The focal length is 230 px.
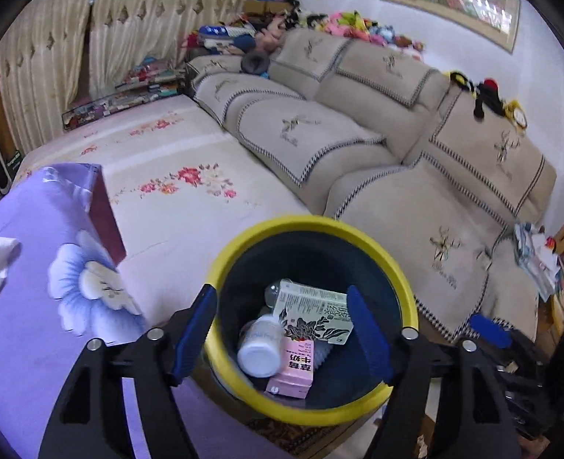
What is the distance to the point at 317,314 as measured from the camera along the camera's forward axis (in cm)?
28.2

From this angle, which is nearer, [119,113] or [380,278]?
[380,278]

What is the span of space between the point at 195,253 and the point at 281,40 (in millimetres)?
1881

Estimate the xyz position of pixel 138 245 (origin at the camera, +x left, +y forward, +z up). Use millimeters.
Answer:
(531, 715, -58)

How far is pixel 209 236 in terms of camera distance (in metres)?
0.807

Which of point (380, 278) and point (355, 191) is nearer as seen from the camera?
point (380, 278)

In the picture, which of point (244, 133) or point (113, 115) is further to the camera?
point (113, 115)

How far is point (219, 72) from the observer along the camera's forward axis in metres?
1.395

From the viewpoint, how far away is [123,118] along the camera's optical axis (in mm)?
1362

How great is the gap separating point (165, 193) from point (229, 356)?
919 millimetres

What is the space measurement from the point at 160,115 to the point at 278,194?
4.086 feet

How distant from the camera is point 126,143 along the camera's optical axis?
112.6cm

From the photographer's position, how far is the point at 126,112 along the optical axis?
144.0 centimetres

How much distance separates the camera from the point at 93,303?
0.119 metres

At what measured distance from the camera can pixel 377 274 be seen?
0.875 ft

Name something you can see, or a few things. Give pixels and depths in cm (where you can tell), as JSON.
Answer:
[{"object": "pink box", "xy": [294, 369], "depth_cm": 22.2}, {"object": "purple-clothed table", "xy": [31, 321]}, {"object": "green-white carton", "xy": [314, 315], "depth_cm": 28.2}, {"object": "beige sofa", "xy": [391, 173], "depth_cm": 79.6}, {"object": "floral-covered low platform", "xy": [193, 188], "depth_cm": 95.7}, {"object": "white pill bottle", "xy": [261, 349], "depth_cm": 21.5}]

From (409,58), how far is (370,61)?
0.829 ft

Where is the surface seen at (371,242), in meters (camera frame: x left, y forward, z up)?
(-0.113, 0.270, -0.016)
